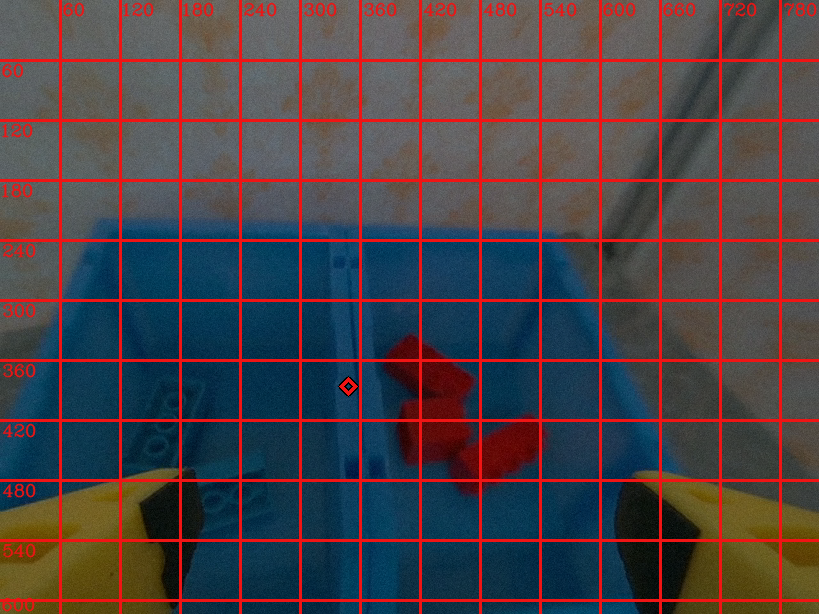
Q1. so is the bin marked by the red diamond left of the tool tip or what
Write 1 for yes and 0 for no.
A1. 1

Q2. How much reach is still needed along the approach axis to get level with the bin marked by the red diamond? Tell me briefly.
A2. Close to 13.8 cm.

